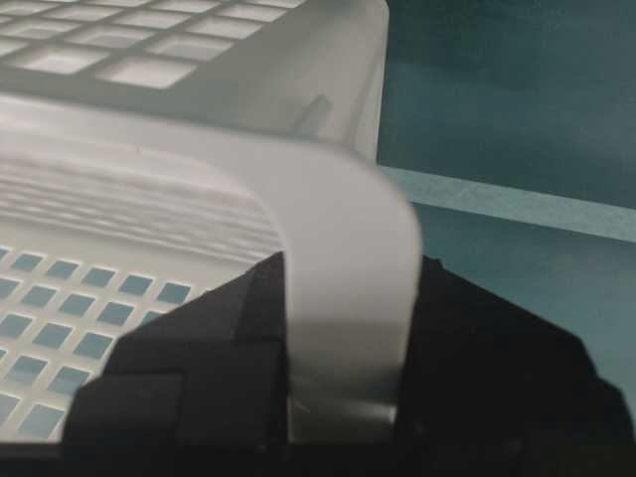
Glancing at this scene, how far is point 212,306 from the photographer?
10.7 centimetres

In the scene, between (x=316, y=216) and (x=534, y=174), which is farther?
(x=534, y=174)

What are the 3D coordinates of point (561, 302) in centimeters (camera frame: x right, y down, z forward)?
(8.6, 1.9, 22.4)

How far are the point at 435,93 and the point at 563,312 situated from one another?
9.1 cm

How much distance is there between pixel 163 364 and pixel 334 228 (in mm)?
30

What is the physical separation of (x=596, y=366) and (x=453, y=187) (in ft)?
0.29

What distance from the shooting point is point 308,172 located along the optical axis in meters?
0.09

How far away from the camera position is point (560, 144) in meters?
0.19

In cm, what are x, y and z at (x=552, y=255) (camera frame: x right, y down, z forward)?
(7.9, 0.3, 21.4)

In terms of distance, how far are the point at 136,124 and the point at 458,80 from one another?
12.8 cm

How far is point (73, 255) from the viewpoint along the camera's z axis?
25.7 centimetres

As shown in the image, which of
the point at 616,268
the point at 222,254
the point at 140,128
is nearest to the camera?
the point at 140,128

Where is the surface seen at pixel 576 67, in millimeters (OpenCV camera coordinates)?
(73, -50, 178)

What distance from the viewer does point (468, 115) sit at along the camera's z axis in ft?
0.64

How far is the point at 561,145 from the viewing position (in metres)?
0.19

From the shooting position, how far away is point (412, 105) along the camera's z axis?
0.20 m

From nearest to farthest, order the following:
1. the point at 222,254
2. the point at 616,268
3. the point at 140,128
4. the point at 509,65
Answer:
the point at 140,128 → the point at 509,65 → the point at 616,268 → the point at 222,254

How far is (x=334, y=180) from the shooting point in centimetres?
8.5

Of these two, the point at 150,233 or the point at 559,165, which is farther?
the point at 150,233

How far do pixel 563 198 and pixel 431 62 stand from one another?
6.0cm

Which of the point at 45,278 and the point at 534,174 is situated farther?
the point at 45,278

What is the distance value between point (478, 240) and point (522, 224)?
0.02 meters

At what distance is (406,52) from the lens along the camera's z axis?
0.19 meters
